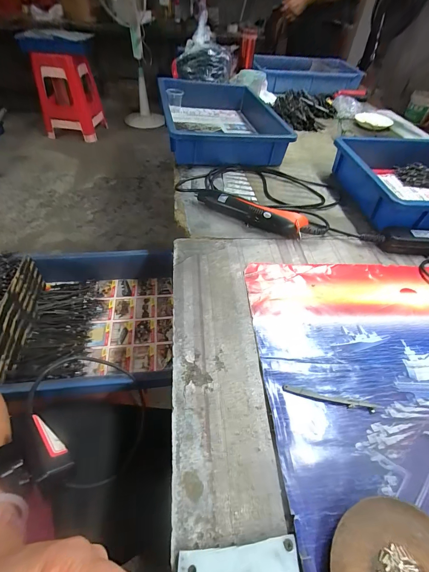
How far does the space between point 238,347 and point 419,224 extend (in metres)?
0.401

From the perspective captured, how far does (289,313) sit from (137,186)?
1.826 m

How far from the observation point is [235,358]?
1.112 feet

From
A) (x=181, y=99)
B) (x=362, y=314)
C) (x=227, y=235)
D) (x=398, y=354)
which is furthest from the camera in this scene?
(x=181, y=99)

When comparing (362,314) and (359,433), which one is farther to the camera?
(362,314)

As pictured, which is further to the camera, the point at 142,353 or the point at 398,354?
the point at 142,353

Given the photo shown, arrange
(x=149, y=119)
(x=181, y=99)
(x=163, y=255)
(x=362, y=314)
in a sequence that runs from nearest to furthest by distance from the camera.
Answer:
(x=362, y=314)
(x=163, y=255)
(x=181, y=99)
(x=149, y=119)

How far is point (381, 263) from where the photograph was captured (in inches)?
18.58

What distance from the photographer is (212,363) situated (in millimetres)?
333

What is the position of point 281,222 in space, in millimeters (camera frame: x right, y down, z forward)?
(115, -109, 491)

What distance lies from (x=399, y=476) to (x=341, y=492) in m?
0.062

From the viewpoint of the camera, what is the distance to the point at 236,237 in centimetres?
49.5

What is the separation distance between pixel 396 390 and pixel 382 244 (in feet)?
0.859

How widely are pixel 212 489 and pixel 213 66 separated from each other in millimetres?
1107

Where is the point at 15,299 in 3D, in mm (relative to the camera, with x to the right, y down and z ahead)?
(-361, 24, 518)

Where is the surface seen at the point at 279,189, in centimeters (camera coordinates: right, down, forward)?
(14.0, -21.0, 61.6)

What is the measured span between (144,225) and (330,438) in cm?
142.4

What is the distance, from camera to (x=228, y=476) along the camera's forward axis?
0.852 feet

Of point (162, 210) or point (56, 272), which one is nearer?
point (56, 272)

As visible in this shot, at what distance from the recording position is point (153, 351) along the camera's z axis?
537mm

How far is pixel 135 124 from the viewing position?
2.285m

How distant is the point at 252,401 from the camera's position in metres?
0.307

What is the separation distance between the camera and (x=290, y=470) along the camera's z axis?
0.261 m
